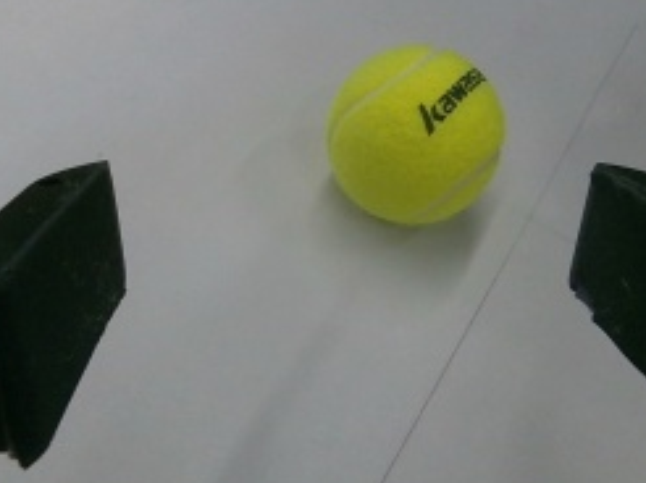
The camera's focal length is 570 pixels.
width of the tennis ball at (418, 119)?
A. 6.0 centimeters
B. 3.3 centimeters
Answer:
A
